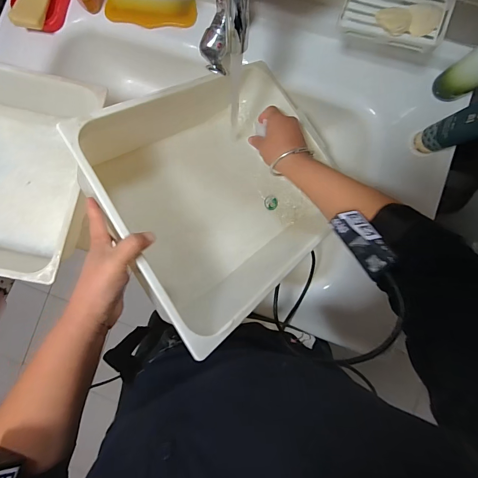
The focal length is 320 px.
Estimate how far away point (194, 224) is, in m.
0.403
